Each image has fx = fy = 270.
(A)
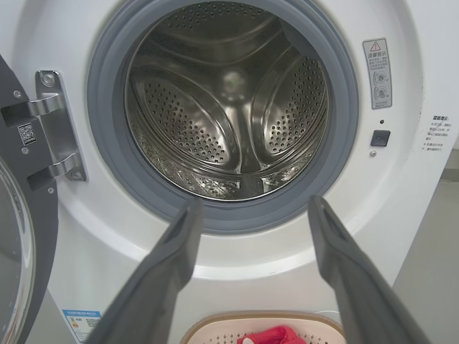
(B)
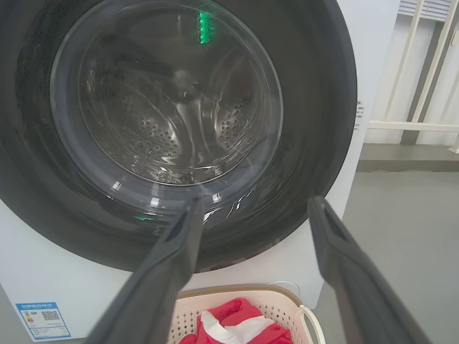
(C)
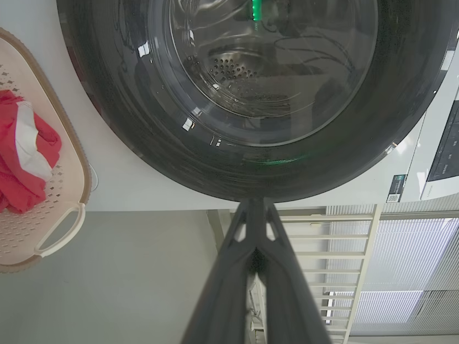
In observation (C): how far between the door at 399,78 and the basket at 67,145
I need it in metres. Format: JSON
{"result_m": 0.531}
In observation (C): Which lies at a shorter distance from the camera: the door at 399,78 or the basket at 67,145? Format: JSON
{"result": "door"}
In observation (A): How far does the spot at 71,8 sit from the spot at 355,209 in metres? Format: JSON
{"result_m": 0.437}
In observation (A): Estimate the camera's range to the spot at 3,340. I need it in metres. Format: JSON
{"result_m": 0.213}
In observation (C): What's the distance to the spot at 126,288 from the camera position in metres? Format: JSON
{"result_m": 0.855}
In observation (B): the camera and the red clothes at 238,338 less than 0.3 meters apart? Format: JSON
{"result": false}
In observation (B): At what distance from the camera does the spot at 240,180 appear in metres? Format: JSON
{"result_m": 0.457}
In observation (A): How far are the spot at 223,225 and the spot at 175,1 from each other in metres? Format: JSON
{"result_m": 0.299}
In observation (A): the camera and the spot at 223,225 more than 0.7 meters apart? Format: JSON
{"result": false}
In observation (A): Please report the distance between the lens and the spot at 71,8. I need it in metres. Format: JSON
{"result_m": 0.299}
